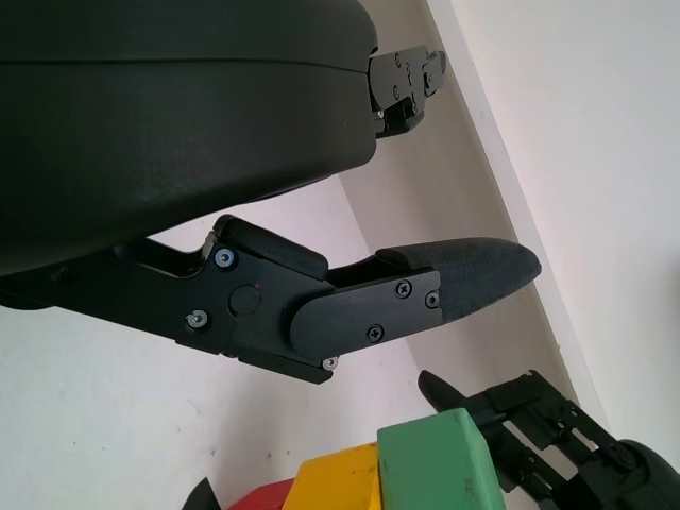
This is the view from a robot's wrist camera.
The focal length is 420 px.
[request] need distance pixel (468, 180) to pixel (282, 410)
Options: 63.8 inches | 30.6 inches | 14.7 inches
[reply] 14.7 inches
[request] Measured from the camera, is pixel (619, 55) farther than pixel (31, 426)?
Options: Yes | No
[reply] Yes
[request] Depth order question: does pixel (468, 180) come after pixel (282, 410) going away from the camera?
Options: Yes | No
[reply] Yes
